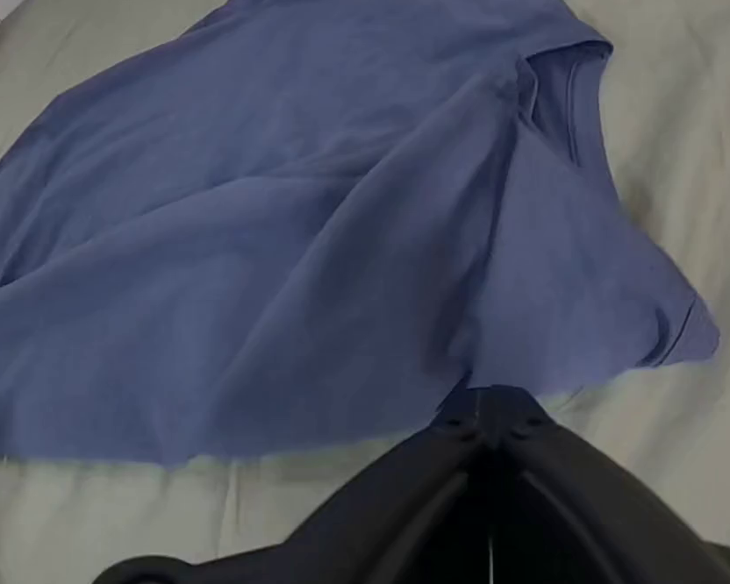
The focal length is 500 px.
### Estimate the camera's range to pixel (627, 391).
around 6.6 inches

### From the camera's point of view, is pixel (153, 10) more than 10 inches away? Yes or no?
yes

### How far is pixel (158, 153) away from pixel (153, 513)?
around 9.2 inches

